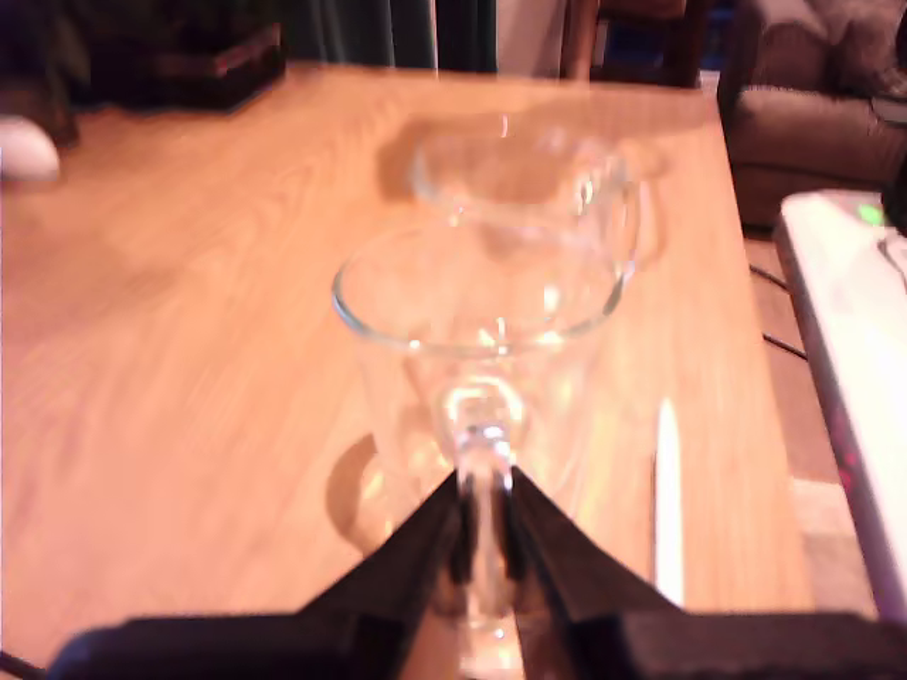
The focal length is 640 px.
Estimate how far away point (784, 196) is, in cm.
177.5
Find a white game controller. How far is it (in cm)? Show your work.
Position in the image: (30, 156)
Opposite edges: (29, 121), (29, 179)
Size in pixels = 179 − 121 = 58 px
Physical size ≈ 4.0 cm
Depth = focal length × physical size / size in pixels = 640 × 4.0 / 58 = 44.1 cm
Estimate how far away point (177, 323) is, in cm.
31.3
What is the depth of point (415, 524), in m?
0.104
